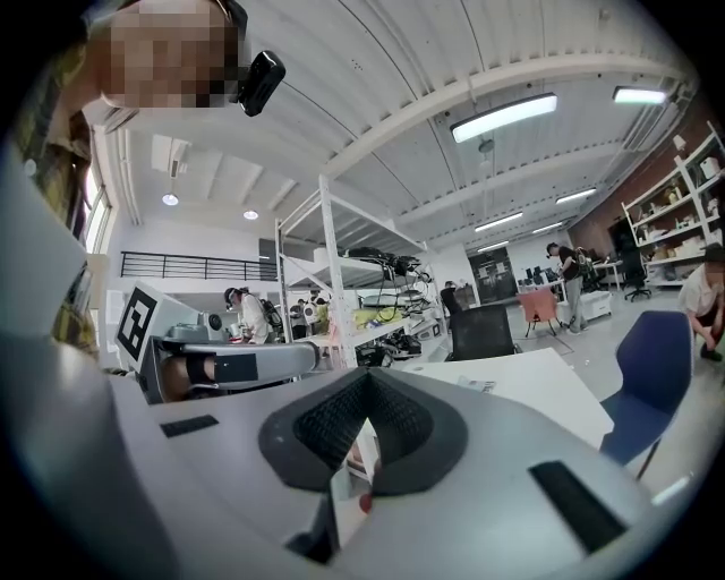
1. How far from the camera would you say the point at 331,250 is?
About 86.1 cm.
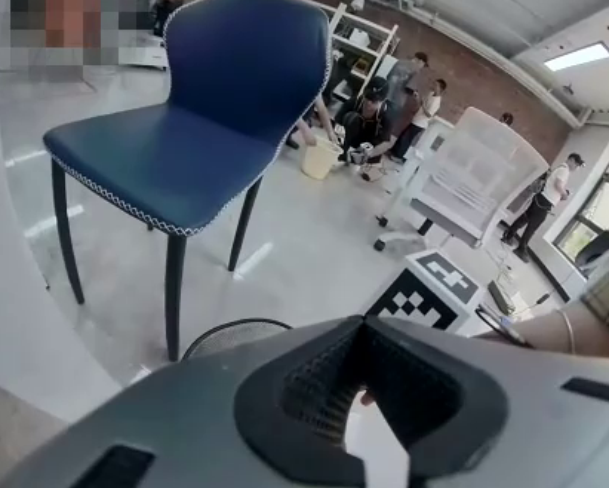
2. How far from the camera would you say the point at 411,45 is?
About 261.2 cm.
